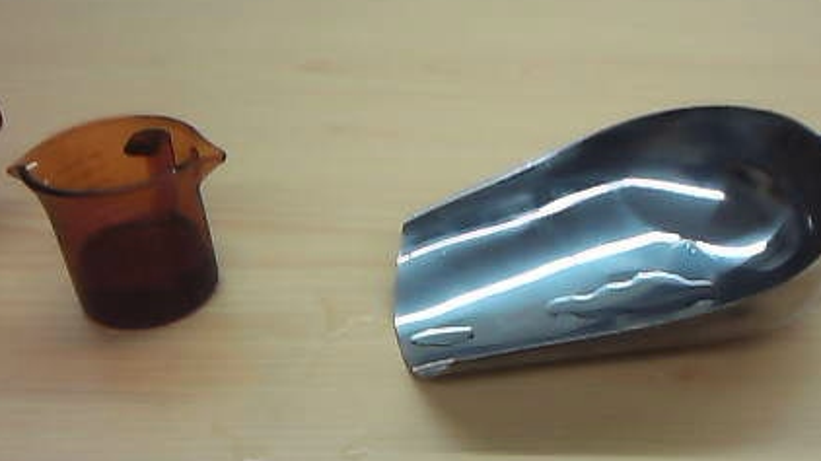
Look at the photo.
1. I'd like to know the width of the measuring cup at column 119, row 248. [centimetres] Roughly is fine. Format: JSON
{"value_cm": 5}
2. Estimate depth: the measuring cup at column 119, row 248. [centimetres] Roughly is fine. Format: JSON
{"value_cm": 31}
3. Give an estimate of the overall length of the measuring cup at column 119, row 248. [centimetres] Roughly is fine. Format: JSON
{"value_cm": 8}
